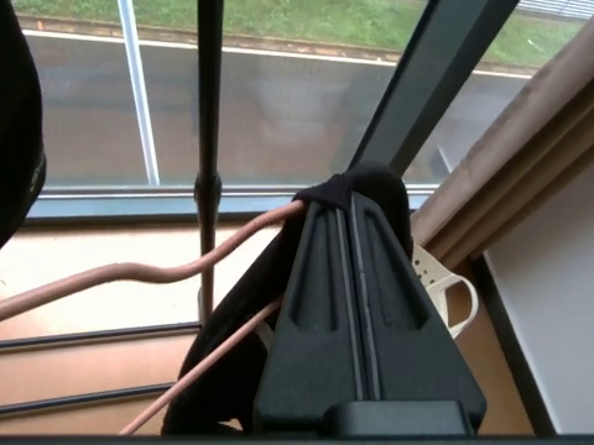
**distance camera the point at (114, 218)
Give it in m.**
around 1.340 m

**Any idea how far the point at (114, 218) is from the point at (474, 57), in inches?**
around 45.3 in

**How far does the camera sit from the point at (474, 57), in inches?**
around 32.5 in

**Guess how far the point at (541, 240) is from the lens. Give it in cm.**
around 121.5 cm

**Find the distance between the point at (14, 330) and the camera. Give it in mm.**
around 1112 mm

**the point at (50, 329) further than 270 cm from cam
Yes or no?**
no

